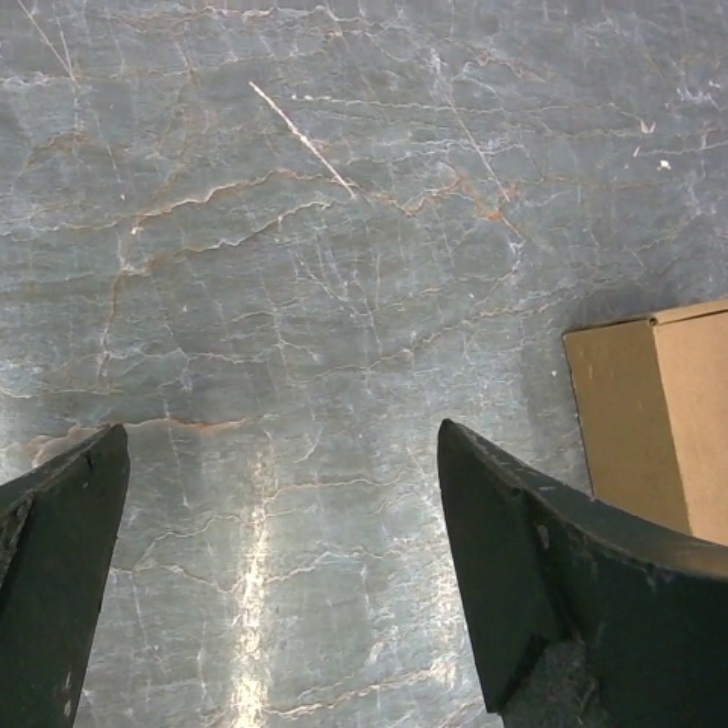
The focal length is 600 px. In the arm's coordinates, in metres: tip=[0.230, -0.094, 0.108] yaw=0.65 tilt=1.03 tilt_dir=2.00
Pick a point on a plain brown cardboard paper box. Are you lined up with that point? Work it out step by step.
Plain brown cardboard paper box: pixel (669, 382)
Going straight down, the gripper lands at: (201, 442)
Error right in the image ≈ 0.201 m
Error up in the image ≈ 0.025 m
Image right, in the arm's axes = (cos(yaw), sin(yaw)) = (cos(0.65), sin(0.65)) = (0.796, 0.605)
Image up, in the arm's axes = (-sin(yaw), cos(yaw)) = (-0.605, 0.796)
Move = error right · image right + error up · image up = 0.201 · (0.796, 0.605) + 0.025 · (-0.605, 0.796) = (0.145, 0.142) m
New position = tip + move = (0.230, -0.094) + (0.145, 0.142) = (0.375, 0.048) m
Distance to move = √(0.145² + 0.142²) = 0.203 m
Lined up (within 0.02 m)? 0.203 ≥ 0.02, so no
